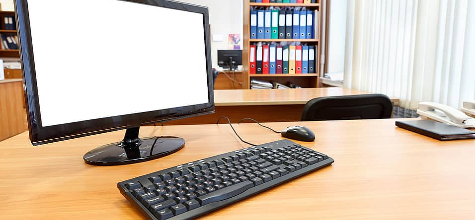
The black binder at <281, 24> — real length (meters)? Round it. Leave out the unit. 0.3
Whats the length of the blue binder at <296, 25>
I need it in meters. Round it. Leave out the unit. 0.3
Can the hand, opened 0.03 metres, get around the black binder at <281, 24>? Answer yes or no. No.
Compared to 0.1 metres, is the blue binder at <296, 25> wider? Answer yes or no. No.
